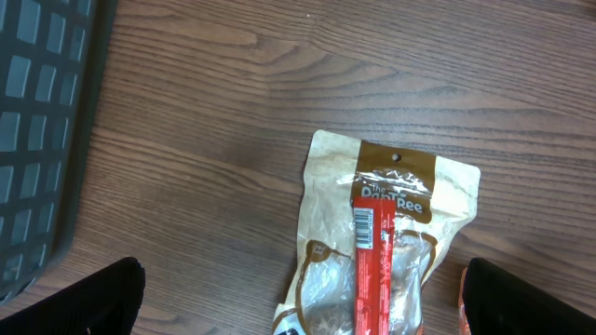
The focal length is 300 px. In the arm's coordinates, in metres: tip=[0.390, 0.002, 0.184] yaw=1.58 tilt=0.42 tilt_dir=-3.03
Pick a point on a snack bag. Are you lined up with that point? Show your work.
Snack bag: at (357, 168)
Where the gripper would land: (306, 197)
Offset right in the image ≈ 0.043 m
Offset up in the image ≈ 0.027 m
Image right, in the arm's axes = (cos(yaw), sin(yaw)) = (cos(1.58), sin(1.58)) = (-0.009, 1.000)
Image up, in the arm's axes = (-sin(yaw), cos(yaw)) = (-1.000, -0.009)
Move = offset right · image right + offset up · image up = 0.043 · (-0.009, 1.000) + 0.027 · (-1.000, -0.009) = (-0.027, 0.043) m
Target = tip + move = (0.390, 0.002) + (-0.027, 0.043) = (0.363, 0.045) m
Distance to move = √((-0.027)² + 0.043²) = 0.051 m
Lined up (within 0.02 m)? 0.051 ≥ 0.02, so no
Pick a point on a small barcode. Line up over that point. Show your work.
Small barcode: at (363, 213)
Where the gripper would land: (306, 197)
Offset right in the image ≈ 0.047 m
Offset up in the image ≈ -0.009 m
Image right, in the arm's axes = (cos(yaw), sin(yaw)) = (cos(1.58), sin(1.58)) = (-0.009, 1.000)
Image up, in the arm's axes = (-sin(yaw), cos(yaw)) = (-1.000, -0.009)
Move = offset right · image right + offset up · image up = 0.047 · (-0.009, 1.000) + (-0.009) · (-1.000, -0.009) = (0.009, 0.047) m
Target = tip + move = (0.390, 0.002) + (0.009, 0.047) = (0.399, 0.049) m
Distance to move = √(0.009² + 0.047²) = 0.048 m
Lined up already (within 0.02 m)? 0.048 ≥ 0.02, so no
